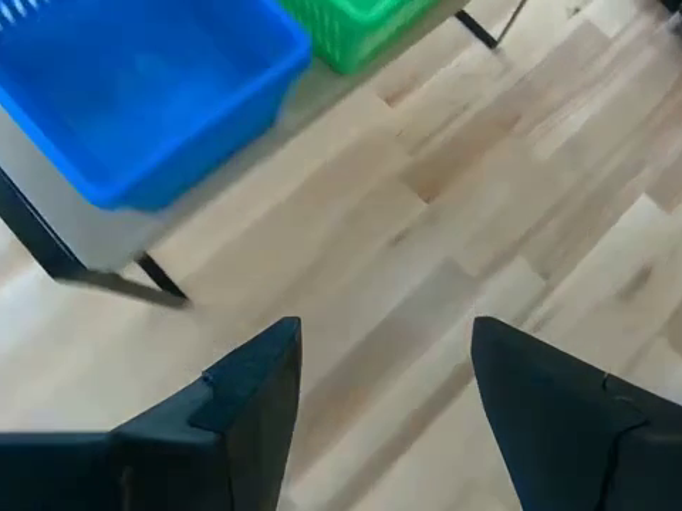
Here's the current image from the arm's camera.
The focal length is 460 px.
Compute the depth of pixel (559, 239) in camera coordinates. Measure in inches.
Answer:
16.4 in.
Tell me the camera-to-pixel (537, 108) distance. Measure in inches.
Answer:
17.8 in.
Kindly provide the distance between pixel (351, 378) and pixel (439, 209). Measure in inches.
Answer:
6.6 in.
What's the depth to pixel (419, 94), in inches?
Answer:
17.4 in.
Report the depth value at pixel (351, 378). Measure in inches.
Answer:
14.6 in.
